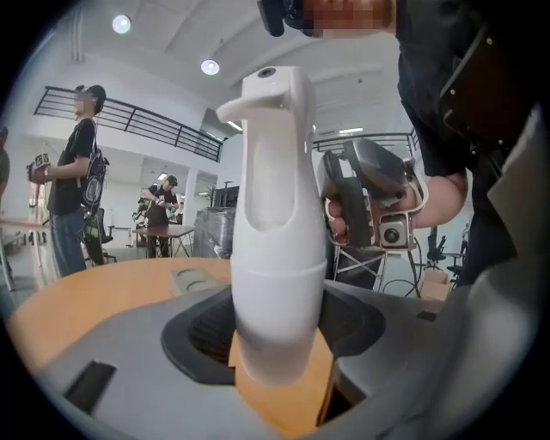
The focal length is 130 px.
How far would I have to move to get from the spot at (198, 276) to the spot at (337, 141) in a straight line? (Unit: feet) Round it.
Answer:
approx. 21 feet
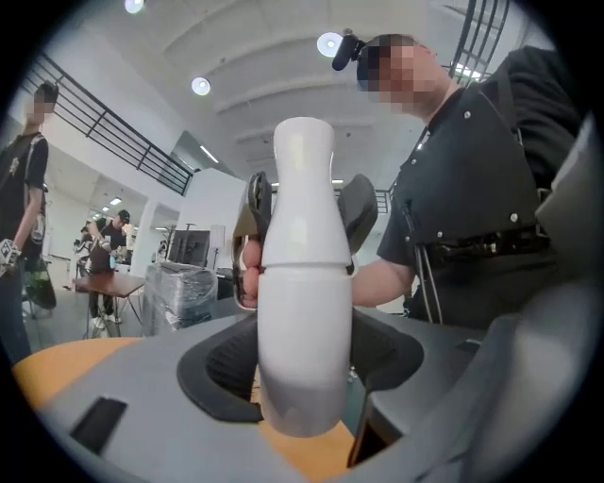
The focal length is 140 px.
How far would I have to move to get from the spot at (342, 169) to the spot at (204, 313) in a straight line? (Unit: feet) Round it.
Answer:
approx. 31 feet
